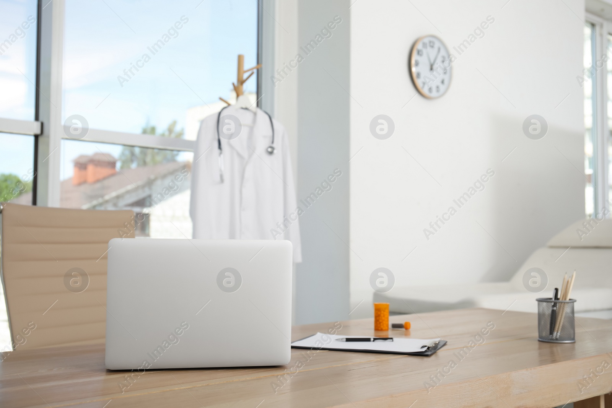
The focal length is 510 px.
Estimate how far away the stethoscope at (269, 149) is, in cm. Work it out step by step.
Edges: (223, 107), (223, 181)
Physical size ≈ 36.1 cm
Size in the image = 181 − 107 = 74 px
Distance = focal length × physical size / size in the image = 510 × 36.1 / 74 = 248.8 cm
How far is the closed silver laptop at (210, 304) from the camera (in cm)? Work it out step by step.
Edges: (106, 304), (291, 304)
Physical size ≈ 29.6 cm
Size in the image = 291 − 106 = 185 px
Distance = focal length × physical size / size in the image = 510 × 29.6 / 185 = 81.6 cm
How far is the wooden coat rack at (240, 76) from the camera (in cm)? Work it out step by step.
Edges: (243, 55), (220, 99)
Physical size ≈ 26.4 cm
Size in the image = √((243 − 220)² + (99 − 55)²) = 50 px
Distance = focal length × physical size / size in the image = 510 × 26.4 / 50 = 269.3 cm
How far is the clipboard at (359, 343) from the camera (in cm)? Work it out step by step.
Edges: (297, 340), (441, 347)
Physical size ≈ 28.3 cm
Size in the image = √((441 − 297)² + (347 − 340)²) = 144 px
Distance = focal length × physical size / size in the image = 510 × 28.3 / 144 = 100.2 cm
